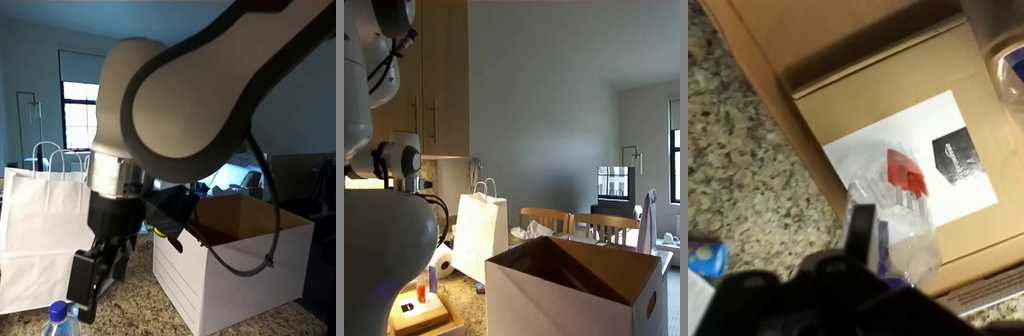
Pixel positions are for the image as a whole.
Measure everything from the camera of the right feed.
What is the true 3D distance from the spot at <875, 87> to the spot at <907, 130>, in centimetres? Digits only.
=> 4.8
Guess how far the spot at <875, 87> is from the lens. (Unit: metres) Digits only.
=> 0.399
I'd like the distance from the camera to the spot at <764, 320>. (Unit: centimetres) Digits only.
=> 10.0
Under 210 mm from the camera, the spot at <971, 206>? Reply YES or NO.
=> NO
